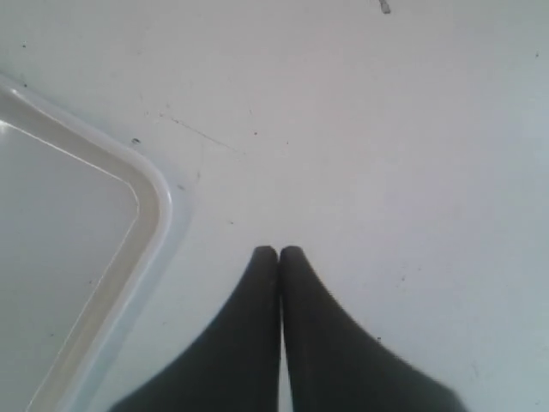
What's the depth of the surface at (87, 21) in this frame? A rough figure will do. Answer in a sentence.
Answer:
The surface at (87, 21) sits about 21 centimetres away.
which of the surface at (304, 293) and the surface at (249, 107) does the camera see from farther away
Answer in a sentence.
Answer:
The farther one is the surface at (249, 107).
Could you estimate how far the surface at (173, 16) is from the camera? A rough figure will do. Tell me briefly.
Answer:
21 centimetres.
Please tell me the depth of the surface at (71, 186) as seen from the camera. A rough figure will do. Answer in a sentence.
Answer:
It's roughly 21 centimetres from the lens.
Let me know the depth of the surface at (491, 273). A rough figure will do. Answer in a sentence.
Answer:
It's 21 centimetres away.
